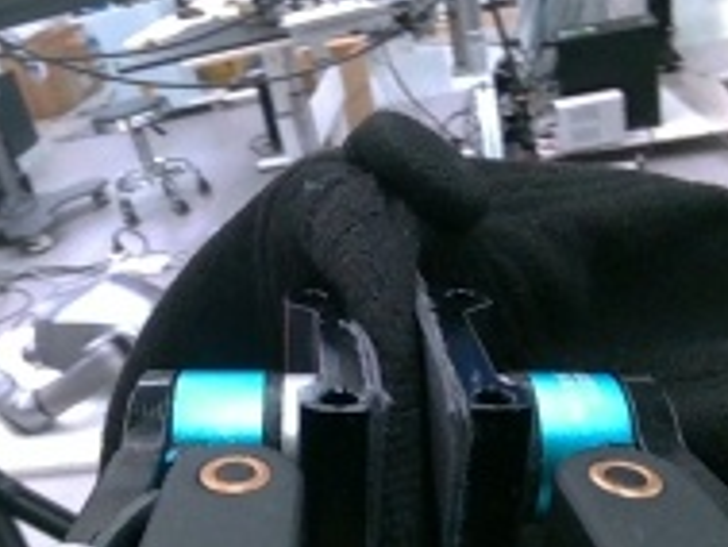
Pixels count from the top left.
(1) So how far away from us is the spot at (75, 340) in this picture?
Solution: 198 cm
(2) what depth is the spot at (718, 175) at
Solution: 263 cm
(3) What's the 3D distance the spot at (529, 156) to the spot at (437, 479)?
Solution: 269 cm
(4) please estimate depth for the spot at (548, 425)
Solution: 8 cm
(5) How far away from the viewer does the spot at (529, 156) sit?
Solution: 270 cm
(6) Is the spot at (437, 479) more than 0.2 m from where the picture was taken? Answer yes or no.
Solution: no
